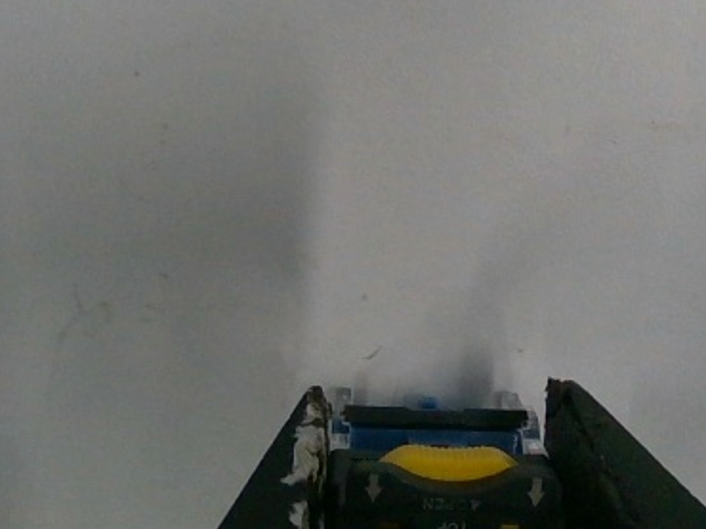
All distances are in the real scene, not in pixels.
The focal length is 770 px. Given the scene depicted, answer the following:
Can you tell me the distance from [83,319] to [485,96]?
0.233 ft

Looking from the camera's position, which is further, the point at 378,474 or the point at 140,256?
the point at 140,256

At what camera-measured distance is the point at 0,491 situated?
125 millimetres

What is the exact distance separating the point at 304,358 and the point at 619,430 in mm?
51

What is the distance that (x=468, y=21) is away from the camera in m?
0.113

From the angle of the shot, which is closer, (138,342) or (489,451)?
(489,451)

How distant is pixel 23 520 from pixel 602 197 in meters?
0.105

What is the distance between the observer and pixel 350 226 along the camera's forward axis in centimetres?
11.8

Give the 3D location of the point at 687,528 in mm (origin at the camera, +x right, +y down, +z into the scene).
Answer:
(31, 25, 71)

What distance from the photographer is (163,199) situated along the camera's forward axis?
119mm

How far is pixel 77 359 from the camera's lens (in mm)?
122

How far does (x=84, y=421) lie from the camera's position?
0.123 meters

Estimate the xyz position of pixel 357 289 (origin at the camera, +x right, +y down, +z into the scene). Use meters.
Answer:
(0.001, 0.004, 0.119)

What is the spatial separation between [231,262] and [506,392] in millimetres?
47

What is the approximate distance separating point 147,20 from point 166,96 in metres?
0.012

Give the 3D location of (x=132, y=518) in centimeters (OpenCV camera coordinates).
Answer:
(-3.5, 4.1, 12.5)

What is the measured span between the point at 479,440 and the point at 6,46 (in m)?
0.091

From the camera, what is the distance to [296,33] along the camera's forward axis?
0.376 ft

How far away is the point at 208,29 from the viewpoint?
0.378 ft

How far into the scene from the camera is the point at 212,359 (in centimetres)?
12.1

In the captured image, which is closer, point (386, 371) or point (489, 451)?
point (489, 451)
